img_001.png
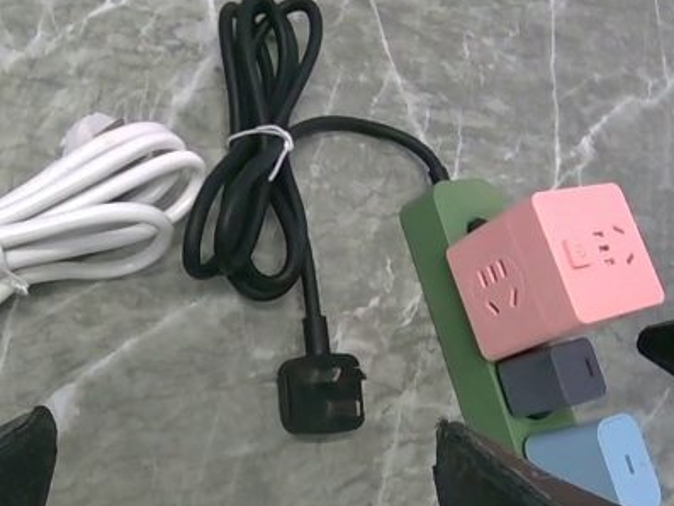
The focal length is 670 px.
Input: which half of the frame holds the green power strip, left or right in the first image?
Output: Right
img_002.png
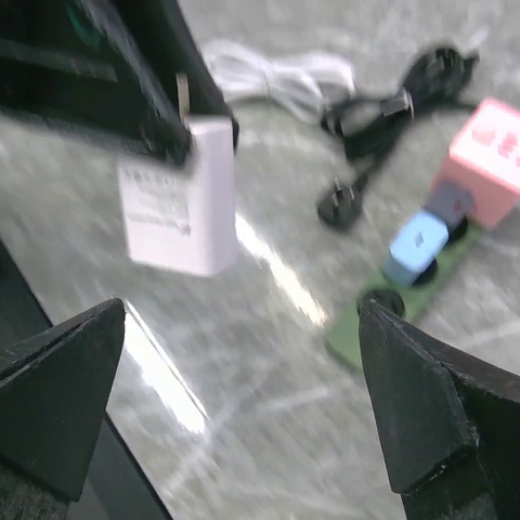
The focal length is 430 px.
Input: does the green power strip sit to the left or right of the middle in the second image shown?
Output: Right
